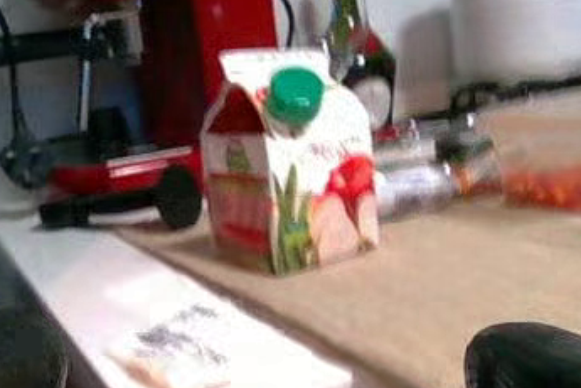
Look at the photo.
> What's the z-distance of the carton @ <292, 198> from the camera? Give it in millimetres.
333
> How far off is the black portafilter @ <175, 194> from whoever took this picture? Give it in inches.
18.4
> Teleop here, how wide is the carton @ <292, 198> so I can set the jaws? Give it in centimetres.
8.8
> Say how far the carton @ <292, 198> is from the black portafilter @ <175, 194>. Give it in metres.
0.150
